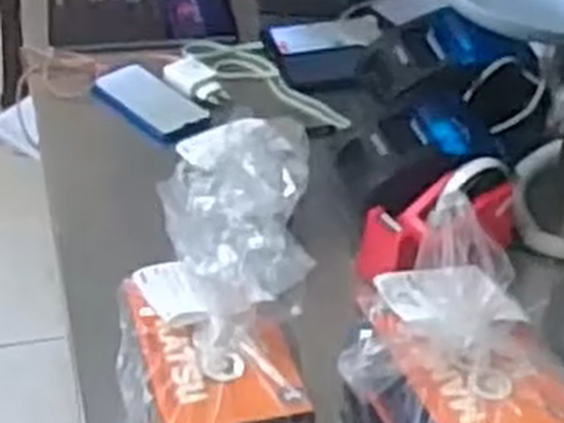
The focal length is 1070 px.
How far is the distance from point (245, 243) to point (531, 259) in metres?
0.423

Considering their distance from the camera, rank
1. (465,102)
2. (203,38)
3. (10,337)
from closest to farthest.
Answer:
1. (465,102)
2. (203,38)
3. (10,337)

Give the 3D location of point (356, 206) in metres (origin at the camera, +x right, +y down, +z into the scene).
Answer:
(0.074, -0.005, 1.090)

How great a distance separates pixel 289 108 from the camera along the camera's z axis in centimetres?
127.7

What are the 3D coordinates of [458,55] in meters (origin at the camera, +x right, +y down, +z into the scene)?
(0.198, -0.176, 1.247)

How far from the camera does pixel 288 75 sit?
1336 millimetres

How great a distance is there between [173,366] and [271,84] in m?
0.598

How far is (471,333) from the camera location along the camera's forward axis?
0.785m

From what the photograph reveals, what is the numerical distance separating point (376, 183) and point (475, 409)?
1.195ft

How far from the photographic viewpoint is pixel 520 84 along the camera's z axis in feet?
3.983

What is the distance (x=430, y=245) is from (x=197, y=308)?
0.601 feet

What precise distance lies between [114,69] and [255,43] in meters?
0.193

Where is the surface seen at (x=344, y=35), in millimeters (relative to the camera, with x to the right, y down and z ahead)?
(80, -229, 1416)

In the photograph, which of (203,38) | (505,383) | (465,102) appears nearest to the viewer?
(505,383)

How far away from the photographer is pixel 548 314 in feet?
3.591

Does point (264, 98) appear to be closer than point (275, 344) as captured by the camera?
No

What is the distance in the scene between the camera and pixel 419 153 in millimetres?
1107

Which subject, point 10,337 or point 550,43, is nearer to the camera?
point 550,43

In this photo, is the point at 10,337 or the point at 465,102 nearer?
the point at 465,102

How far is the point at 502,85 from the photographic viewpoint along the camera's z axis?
1.204m

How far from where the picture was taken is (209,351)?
0.805 meters

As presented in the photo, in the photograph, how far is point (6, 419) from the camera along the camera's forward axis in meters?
1.852

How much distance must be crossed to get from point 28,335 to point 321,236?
1.104 metres
